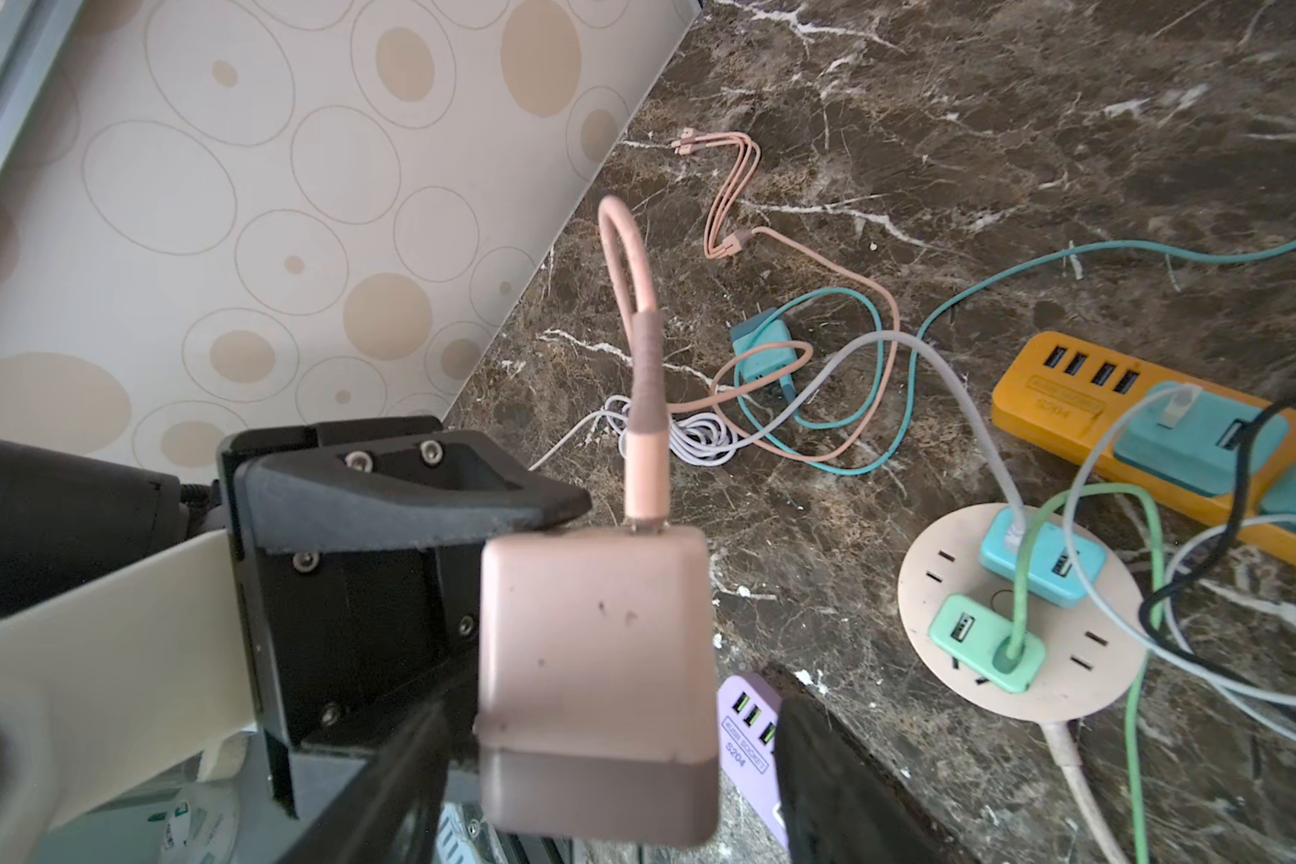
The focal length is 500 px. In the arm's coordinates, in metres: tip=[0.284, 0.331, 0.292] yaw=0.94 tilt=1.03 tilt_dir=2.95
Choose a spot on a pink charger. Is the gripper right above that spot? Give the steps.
Pink charger: pixel (598, 737)
Where the gripper would land: (604, 727)
Offset right in the image ≈ 0.009 m
Offset up in the image ≈ -0.001 m
Image right, in the arm's axes = (cos(yaw), sin(yaw)) = (cos(0.94), sin(0.94)) = (0.590, 0.808)
Image up, in the arm's axes = (-sin(yaw), cos(yaw)) = (-0.808, 0.590)
Move = offset right × image right + offset up × image up = 0.009 × (0.590, 0.808) + (-0.001) × (-0.808, 0.590) = (0.006, 0.007) m
Goal = tip + move = (0.284, 0.331) + (0.006, 0.007) = (0.290, 0.338) m
Length of the move = √(0.006² + 0.007²) = 0.009 m
Lined up (within 0.02 m)? 0.009 < 0.02, so yes
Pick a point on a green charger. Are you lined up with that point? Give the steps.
Green charger: pixel (970, 631)
Where the gripper would land: (604, 727)
Offset right in the image ≈ 0.059 m
Offset up in the image ≈ 0.026 m
Image right, in the arm's axes = (cos(yaw), sin(yaw)) = (cos(0.94), sin(0.94)) = (0.590, 0.808)
Image up, in the arm's axes = (-sin(yaw), cos(yaw)) = (-0.808, 0.590)
Move = offset right × image right + offset up × image up = 0.059 × (0.590, 0.808) + 0.026 × (-0.808, 0.590) = (0.014, 0.063) m
Goal = tip + move = (0.284, 0.331) + (0.014, 0.063) = (0.298, 0.394) m
Length of the move = √(0.014² + 0.063²) = 0.065 m
Lined up (within 0.02 m)? 0.065 ≥ 0.02, so no
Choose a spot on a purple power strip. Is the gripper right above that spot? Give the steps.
Purple power strip: pixel (747, 700)
Where the gripper would land: (604, 727)
Offset right in the image ≈ -0.068 m (measured in the arm's xy plane; from this camera angle, the point appears right of the landing spot)
Offset up in the image ≈ -0.004 m
Image right, in the arm's axes = (cos(yaw), sin(yaw)) = (cos(0.94), sin(0.94)) = (0.590, 0.808)
Image up, in the arm's axes = (-sin(yaw), cos(yaw)) = (-0.808, 0.590)
Move = offset right × image right + offset up × image up = -0.068 × (0.590, 0.808) + (-0.004) × (-0.808, 0.590) = (-0.037, -0.057) m
Goal = tip + move = (0.284, 0.331) + (-0.037, -0.057) = (0.247, 0.274) m
Length of the move = √((-0.037)² + (-0.057)²) = 0.068 m
Lined up (within 0.02 m)? 0.068 ≥ 0.02, so no
